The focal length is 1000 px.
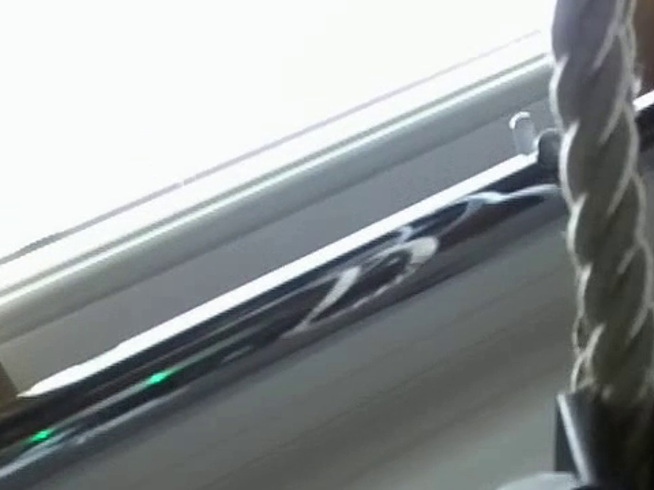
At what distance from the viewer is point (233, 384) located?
0.852ft

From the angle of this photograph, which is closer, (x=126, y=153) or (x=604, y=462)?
(x=604, y=462)

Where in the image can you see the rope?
(598,113)

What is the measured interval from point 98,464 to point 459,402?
119.5 centimetres

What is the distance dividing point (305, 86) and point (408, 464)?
52.1 cm

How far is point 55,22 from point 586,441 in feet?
3.592

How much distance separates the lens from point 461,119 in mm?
1239

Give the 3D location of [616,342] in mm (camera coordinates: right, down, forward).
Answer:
(43, 14, 143)

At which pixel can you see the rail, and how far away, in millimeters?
[380,275], 267 millimeters

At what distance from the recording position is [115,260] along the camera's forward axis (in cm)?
112.1

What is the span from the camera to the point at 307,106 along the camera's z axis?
1.292m

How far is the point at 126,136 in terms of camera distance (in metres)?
1.213

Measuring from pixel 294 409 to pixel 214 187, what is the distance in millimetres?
365

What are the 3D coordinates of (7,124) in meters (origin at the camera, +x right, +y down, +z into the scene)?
(-0.347, -0.130, 1.163)

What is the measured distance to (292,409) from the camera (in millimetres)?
1376

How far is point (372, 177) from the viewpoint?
4.025ft

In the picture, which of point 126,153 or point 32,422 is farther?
point 126,153

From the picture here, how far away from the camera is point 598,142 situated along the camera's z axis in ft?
0.443

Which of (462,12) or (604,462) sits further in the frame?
(462,12)
